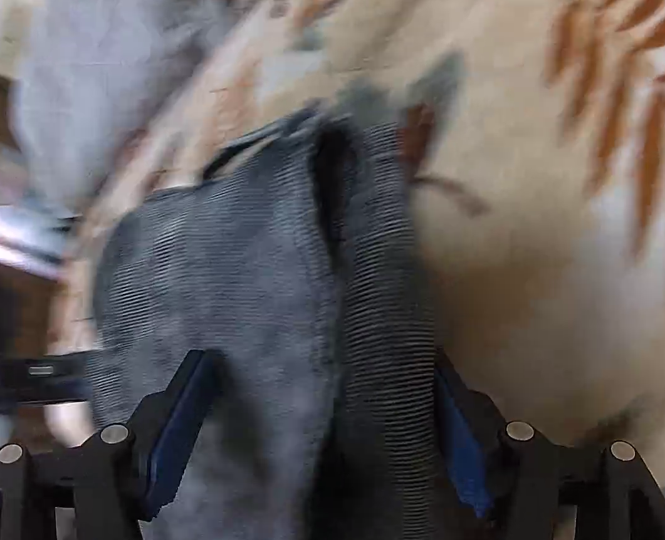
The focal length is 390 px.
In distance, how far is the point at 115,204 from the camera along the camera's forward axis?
57.2 cm

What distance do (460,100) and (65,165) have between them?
0.749m

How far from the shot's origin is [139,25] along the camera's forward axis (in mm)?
396

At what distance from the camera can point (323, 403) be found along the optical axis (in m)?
0.097

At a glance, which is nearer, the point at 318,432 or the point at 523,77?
the point at 318,432

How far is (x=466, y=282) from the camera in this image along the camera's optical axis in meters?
0.119

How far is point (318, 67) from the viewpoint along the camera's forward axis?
0.174 meters

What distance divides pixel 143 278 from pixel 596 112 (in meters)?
0.171

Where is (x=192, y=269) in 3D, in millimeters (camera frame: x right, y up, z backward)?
(-47, 0, -124)

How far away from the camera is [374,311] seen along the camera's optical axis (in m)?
0.101

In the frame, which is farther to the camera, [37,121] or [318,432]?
[37,121]

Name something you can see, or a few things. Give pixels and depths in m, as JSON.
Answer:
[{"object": "pants", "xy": [254, 303], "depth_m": 0.112}, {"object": "grey pillow", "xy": [103, 34], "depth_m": 0.418}]

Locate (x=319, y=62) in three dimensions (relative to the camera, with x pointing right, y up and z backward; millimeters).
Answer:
(-5, 103, -174)

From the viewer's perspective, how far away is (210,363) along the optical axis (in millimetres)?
111

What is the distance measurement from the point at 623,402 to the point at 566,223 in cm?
5.4

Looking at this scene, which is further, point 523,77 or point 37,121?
point 37,121

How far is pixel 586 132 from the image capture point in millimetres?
98
